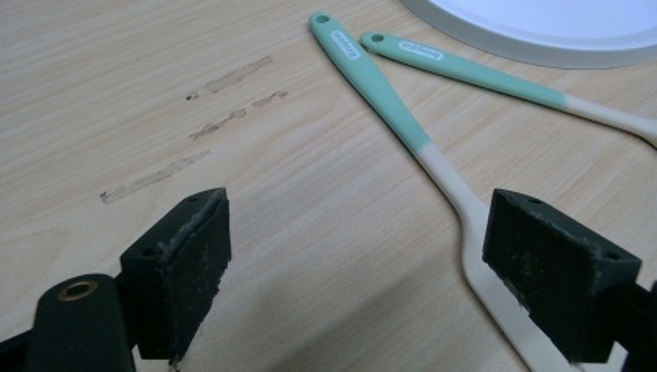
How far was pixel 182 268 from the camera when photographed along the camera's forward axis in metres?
0.069

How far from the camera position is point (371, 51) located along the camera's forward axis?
0.184 m

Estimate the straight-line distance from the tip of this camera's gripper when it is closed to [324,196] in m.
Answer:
0.033

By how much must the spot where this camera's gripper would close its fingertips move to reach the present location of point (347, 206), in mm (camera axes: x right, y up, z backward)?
(-1, -1, -29)

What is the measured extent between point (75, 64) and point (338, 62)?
14.2 centimetres

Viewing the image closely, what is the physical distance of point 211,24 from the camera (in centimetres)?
19.7

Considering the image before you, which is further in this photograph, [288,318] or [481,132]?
[481,132]

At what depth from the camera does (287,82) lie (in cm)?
17.5

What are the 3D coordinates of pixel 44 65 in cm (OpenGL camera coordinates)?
(-15.2, 6.4, -17.8)

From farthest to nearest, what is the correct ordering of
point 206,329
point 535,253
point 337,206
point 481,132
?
point 481,132 → point 337,206 → point 206,329 → point 535,253

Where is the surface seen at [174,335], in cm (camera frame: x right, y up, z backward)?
(-3.1, -3.0, -6.8)

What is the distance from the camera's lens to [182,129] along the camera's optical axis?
160 millimetres

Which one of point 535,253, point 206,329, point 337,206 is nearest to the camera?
point 535,253

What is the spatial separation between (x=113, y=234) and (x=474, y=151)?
0.160m

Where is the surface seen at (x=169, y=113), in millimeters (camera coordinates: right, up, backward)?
(-78, 35, -164)

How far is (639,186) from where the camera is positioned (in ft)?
0.490

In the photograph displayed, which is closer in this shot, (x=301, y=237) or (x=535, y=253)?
(x=535, y=253)

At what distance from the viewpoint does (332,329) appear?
0.391ft

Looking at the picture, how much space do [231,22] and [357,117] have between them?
0.330ft

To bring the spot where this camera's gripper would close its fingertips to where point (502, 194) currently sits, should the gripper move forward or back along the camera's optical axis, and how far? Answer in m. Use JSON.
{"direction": "back", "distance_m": 0.027}

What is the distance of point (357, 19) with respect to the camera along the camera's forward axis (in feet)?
0.661

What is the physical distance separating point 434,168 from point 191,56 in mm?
142

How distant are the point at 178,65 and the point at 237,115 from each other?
0.049 meters

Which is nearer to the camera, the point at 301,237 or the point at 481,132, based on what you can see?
the point at 301,237

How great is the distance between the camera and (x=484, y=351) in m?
0.117

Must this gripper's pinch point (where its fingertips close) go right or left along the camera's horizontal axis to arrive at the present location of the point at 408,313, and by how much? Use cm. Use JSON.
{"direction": "right", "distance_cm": 1.9}
